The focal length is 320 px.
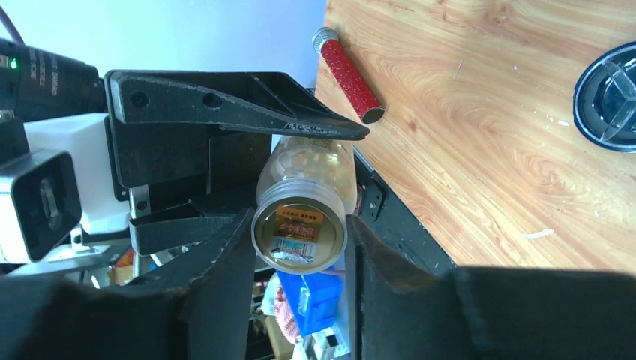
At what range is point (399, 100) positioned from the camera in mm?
474

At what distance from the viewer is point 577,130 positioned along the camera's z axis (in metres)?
0.265

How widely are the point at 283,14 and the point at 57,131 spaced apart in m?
0.628

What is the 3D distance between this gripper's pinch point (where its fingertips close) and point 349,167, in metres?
0.036

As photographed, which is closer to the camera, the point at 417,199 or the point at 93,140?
the point at 93,140

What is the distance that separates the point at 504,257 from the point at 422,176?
147 mm

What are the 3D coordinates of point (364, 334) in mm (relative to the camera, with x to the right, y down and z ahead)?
(14, 45, 93)

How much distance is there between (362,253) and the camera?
95 millimetres

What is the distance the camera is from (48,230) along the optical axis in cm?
14.6

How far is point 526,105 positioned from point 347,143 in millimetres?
221

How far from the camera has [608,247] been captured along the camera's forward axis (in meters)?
0.255

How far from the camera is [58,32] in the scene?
56.7 centimetres

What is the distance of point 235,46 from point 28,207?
2.079 feet

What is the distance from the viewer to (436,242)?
1.451 ft

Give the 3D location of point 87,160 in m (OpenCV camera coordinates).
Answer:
(-0.117, -0.009, 0.164)

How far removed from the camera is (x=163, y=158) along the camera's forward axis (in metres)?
0.177

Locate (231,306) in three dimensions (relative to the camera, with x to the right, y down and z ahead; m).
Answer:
(-0.027, 0.042, 0.104)

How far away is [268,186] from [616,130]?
253 mm

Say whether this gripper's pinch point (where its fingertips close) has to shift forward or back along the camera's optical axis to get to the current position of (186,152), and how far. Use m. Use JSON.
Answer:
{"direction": "forward", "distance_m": 0.036}

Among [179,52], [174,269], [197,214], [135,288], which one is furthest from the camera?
[179,52]

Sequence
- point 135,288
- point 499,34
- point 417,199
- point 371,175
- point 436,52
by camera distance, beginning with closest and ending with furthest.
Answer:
point 135,288, point 499,34, point 436,52, point 417,199, point 371,175

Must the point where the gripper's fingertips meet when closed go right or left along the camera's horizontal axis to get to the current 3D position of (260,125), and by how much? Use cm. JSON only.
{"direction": "left", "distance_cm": 2.2}

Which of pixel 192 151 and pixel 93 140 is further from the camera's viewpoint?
pixel 192 151

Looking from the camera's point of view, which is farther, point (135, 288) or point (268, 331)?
point (268, 331)

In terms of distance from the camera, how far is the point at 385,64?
1.629ft

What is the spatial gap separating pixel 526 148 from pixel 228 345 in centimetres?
31.9

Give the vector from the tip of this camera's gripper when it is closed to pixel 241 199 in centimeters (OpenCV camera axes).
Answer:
(-4.1, -0.4, 5.5)
